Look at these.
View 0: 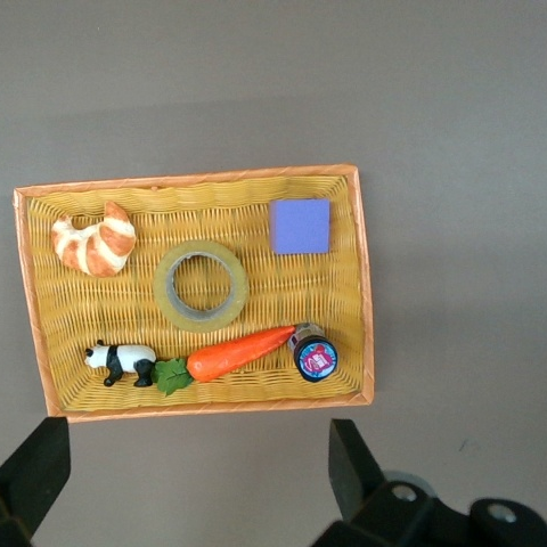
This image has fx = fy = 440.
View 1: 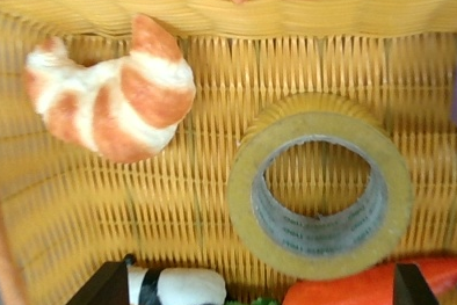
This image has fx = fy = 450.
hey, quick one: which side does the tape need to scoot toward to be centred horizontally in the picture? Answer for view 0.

Right.

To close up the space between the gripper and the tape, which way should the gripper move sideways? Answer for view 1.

Right.

